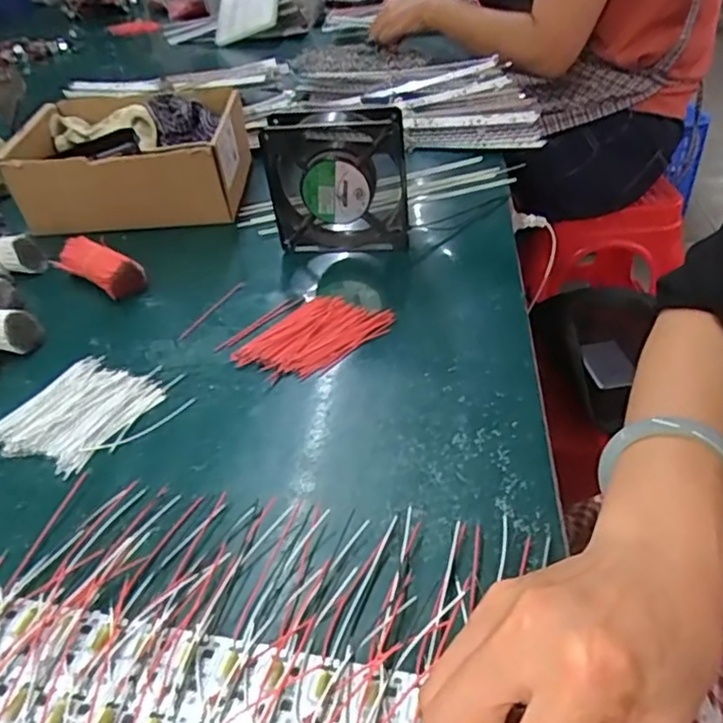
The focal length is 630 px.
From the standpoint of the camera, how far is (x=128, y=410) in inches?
17.56

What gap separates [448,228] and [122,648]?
0.45 metres

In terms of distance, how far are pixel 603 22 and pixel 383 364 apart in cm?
79.5

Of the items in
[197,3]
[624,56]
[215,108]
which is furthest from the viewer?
[197,3]

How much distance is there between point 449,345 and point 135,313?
26.8cm

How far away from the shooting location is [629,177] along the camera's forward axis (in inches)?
42.13

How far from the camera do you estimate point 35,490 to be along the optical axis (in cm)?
40.0

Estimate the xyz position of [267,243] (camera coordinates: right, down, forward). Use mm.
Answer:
(-91, -115, 616)

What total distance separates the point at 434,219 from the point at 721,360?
32.7 centimetres

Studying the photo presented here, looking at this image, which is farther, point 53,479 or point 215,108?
point 215,108

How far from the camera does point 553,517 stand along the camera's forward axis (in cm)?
34.7

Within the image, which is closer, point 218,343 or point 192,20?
point 218,343

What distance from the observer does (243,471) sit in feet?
1.28

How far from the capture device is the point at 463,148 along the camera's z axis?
2.383 feet

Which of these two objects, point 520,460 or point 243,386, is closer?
point 520,460

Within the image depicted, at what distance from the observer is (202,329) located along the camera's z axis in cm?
51.2

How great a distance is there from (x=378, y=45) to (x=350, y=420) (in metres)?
0.92

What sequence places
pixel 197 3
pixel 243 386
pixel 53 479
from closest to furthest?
pixel 53 479, pixel 243 386, pixel 197 3

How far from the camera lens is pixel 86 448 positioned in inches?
16.41

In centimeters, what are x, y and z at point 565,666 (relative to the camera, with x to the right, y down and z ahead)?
(6.4, 9.6, 19.8)

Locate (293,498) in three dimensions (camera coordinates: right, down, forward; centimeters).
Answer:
(-3.9, 8.0, 36.9)

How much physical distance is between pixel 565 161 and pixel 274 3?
0.74 meters

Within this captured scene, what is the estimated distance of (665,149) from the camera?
105.9 centimetres
